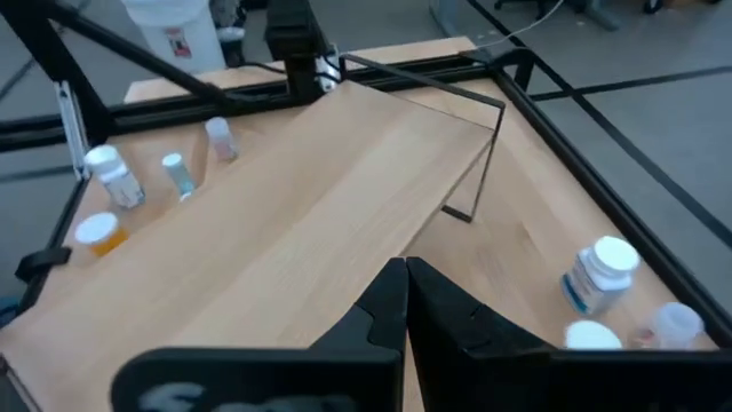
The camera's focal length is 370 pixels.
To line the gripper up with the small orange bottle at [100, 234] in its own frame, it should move 316 millimeters left and 118 millimeters down.
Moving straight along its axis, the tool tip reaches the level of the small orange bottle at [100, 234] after 283 millimeters.
